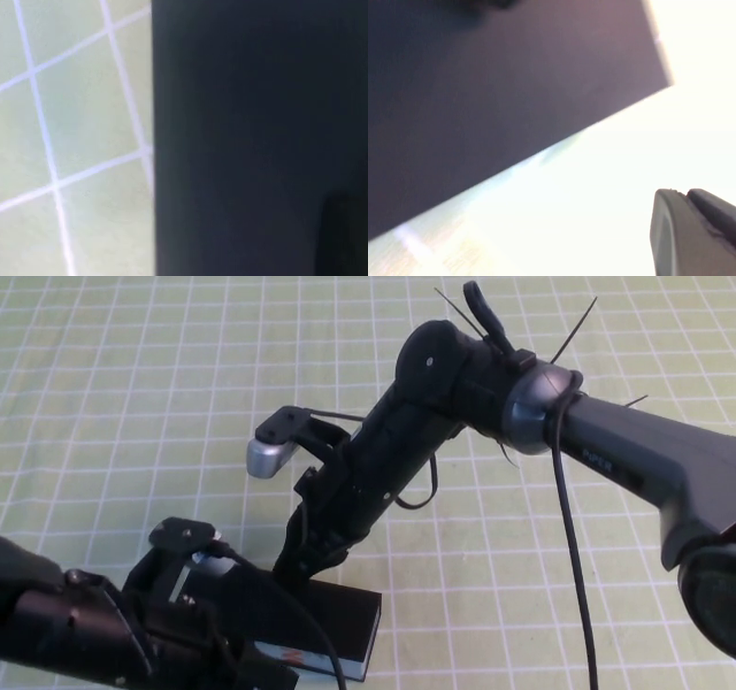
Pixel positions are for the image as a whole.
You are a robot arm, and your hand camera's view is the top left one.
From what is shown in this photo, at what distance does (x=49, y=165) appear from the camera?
0.213 meters

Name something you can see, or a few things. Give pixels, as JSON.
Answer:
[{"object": "black lid", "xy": [275, 113]}]

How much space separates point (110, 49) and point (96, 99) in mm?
19

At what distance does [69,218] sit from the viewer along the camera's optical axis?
208 millimetres

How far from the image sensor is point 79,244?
8.08 inches

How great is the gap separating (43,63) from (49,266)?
77 mm

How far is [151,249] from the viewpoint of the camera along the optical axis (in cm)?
19.1

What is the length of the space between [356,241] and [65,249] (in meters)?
0.141

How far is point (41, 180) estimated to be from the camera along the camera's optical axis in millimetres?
214

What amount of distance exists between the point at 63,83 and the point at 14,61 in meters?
0.027

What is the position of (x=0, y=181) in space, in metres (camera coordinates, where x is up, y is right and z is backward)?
(-0.017, -0.072, -0.221)

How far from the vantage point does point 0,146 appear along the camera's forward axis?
0.222m

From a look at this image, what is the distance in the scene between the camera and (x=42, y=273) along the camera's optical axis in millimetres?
209

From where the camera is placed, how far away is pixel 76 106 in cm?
20.9

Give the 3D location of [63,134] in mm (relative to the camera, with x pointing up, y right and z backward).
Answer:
(1, -45, -211)
